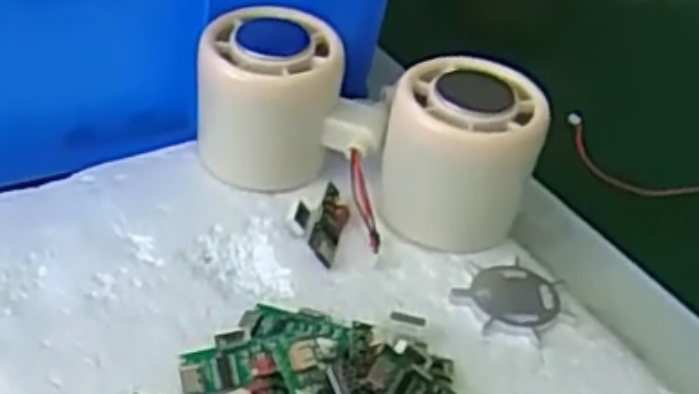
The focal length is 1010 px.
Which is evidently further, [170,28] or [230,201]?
[170,28]

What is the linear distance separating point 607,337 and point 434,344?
6.6 centimetres

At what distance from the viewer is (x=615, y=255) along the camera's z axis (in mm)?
426

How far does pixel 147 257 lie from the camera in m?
0.37

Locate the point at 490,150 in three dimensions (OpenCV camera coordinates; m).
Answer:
(0.050, -0.016, 0.368)

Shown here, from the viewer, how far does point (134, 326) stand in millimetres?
344

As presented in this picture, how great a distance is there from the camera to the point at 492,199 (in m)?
0.38

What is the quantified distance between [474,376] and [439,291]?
0.126 ft

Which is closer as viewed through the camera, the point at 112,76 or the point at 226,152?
the point at 226,152

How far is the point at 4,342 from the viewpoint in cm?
33.0

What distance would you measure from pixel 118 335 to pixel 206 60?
113 millimetres

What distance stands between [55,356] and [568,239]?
0.709 ft

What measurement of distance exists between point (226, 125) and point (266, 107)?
0.02 m

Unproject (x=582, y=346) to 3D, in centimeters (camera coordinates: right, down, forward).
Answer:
(8.1, 5.2, 36.2)

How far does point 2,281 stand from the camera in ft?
1.15

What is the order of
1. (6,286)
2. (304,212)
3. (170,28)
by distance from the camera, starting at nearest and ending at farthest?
(6,286), (304,212), (170,28)

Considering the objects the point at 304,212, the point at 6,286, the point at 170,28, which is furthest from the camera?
the point at 170,28

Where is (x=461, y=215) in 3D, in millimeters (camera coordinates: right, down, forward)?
(41, 7, 384)

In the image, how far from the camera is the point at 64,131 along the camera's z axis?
16.48 inches

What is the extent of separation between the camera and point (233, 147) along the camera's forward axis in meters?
0.41

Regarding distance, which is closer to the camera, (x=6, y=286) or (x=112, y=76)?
(x=6, y=286)

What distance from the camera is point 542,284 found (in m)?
0.38

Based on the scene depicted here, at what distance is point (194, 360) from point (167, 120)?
0.478 ft
